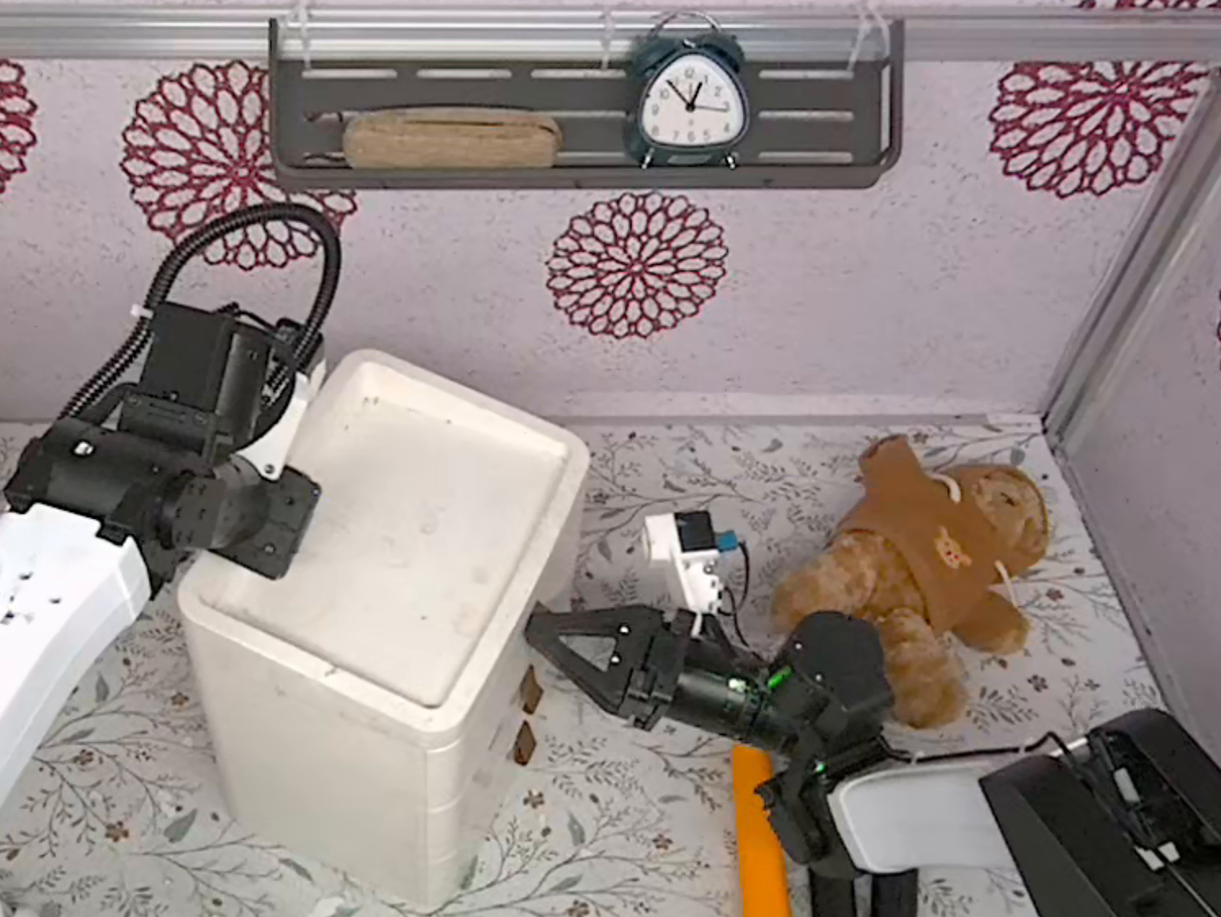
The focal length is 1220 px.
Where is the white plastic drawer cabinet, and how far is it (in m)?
(369, 706), 0.737 m
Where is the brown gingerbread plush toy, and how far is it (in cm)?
(923, 559), 102.4 cm
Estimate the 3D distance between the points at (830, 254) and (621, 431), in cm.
25.9
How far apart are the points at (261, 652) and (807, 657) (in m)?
0.33
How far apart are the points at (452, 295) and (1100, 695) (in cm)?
67.8
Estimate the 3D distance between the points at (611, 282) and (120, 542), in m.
0.75
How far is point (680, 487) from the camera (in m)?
1.19
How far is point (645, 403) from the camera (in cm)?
128.1
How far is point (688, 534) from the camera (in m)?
0.83
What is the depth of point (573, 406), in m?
1.28
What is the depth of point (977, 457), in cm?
122.3
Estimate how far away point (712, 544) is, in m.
0.83
